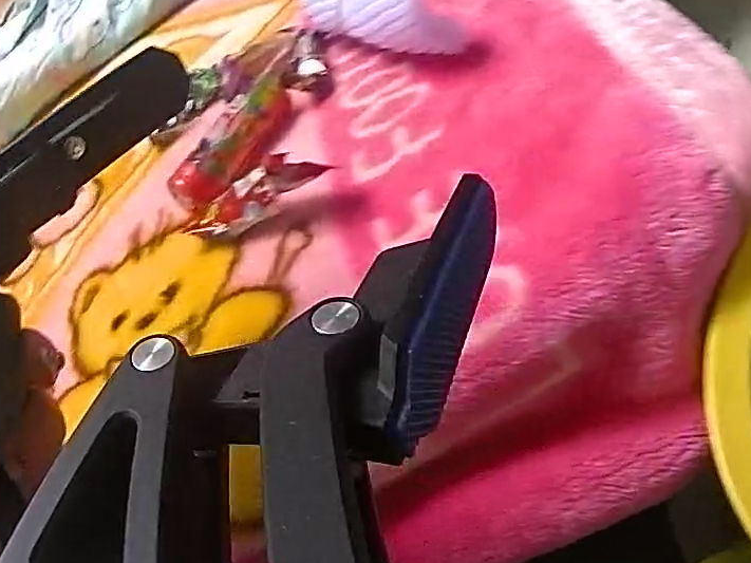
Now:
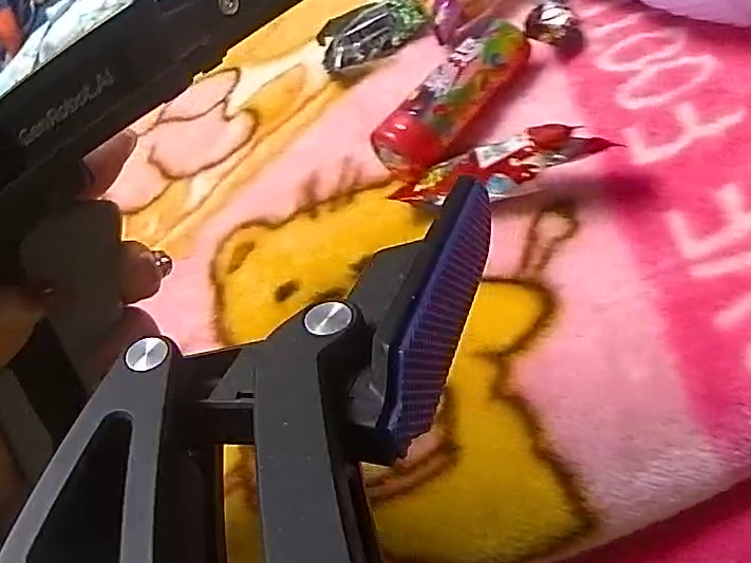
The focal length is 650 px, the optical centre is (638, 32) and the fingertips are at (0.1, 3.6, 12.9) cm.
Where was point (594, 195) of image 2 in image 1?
[321, 212]
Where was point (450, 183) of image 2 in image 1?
[226, 214]
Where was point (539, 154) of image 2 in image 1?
[270, 182]
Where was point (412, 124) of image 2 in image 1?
[195, 170]
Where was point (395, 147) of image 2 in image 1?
[184, 191]
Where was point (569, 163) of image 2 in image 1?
[298, 187]
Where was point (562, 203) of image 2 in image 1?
[301, 221]
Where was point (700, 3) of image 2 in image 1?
[408, 39]
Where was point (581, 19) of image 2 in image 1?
[333, 66]
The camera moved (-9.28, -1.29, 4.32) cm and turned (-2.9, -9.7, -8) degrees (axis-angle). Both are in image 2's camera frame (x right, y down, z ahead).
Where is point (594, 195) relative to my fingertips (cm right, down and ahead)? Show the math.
In image 1: (321, 212)
Lens distortion: too large to triangulate
Depth by eye: about 25.8 cm
Right of the camera: about -1.8 cm
Down from the camera: about 6.7 cm
Offset = (right, down, depth) - fingertips = (-1.8, 6.7, 25.8) - (0.1, 3.6, 12.9) = (-1.9, 3.1, 12.9) cm
Would closing now pinch that exact spot? no
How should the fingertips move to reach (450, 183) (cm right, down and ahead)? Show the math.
In image 1: (226, 214)
Lens distortion: too large to triangulate
Depth by eye: about 26.0 cm
Right of the camera: about -7.9 cm
Down from the camera: about 6.4 cm
Offset = (right, down, depth) - fingertips = (-7.9, 6.4, 26.0) - (0.1, 3.6, 12.9) = (-8.0, 2.8, 13.1) cm
Would closing now pinch that exact spot? no
